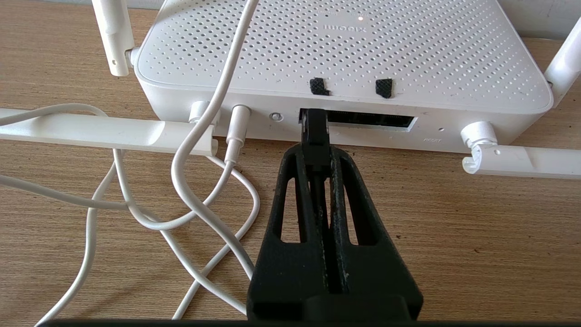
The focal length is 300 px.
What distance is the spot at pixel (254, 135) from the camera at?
0.157 meters
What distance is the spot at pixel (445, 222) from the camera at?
0.140 meters
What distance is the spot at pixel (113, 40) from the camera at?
0.144 meters
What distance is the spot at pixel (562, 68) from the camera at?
0.150 meters
